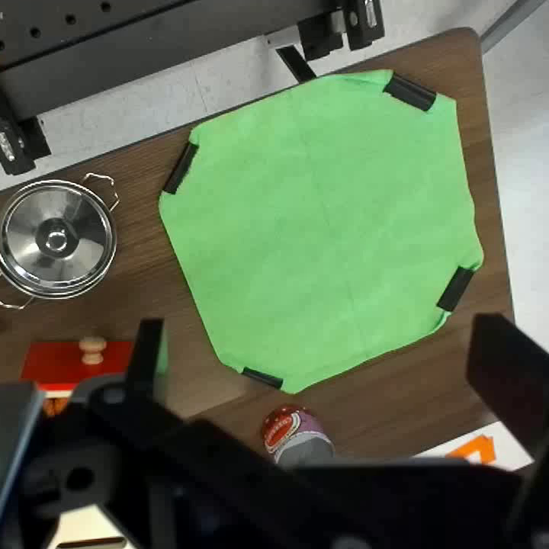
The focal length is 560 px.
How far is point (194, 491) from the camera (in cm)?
8.5
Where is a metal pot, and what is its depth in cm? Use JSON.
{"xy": [54, 239], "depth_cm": 47.4}
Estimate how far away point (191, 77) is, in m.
1.180
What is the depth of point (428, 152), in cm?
54.6
